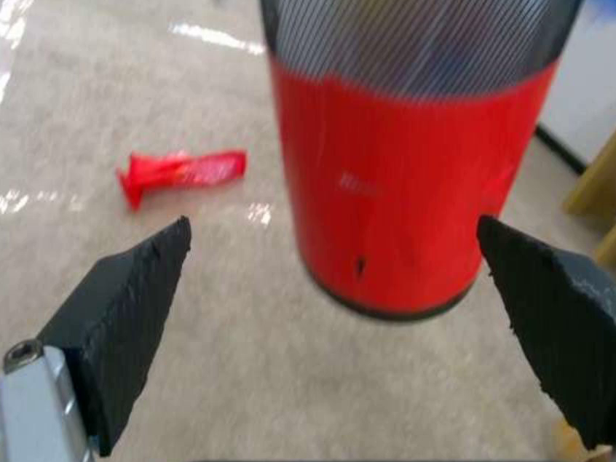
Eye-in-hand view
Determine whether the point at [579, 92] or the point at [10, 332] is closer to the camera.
the point at [10, 332]

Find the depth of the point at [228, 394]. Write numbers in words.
three hundred ninety-nine millimetres

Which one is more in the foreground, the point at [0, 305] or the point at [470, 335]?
the point at [0, 305]

